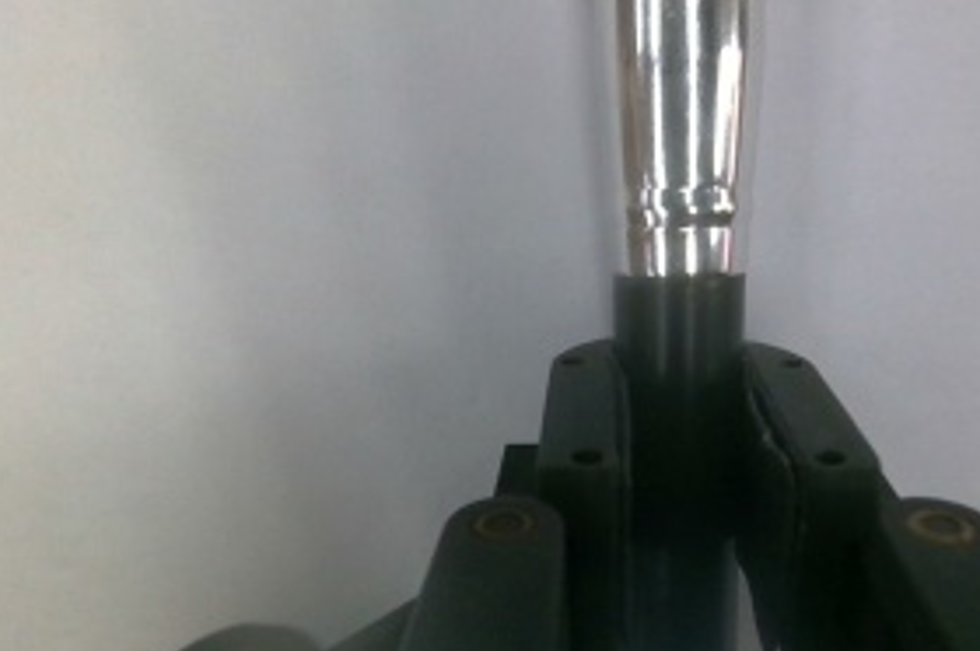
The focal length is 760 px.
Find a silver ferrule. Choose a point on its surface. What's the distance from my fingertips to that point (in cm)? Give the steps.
Where the fingertips would meet: pixel (667, 403), depth: about 11.2 cm
Silver ferrule: pixel (677, 113), depth: about 7.8 cm
Ahead = object depth - fingertip depth = 7.8 - 11.2 = -3.4 cm
Right of the fingertips: about -0.2 cm
Down from the fingertips: about -3.2 cm
Distance = sqrt(ahead^2 + right^2 + down^2) = sqrt((-3.4)^2 + (-0.2)^2 + (-3.2)^2) = 4.7 cm
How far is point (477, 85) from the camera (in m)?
0.111
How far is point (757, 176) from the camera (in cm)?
11.1
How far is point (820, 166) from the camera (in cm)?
11.1
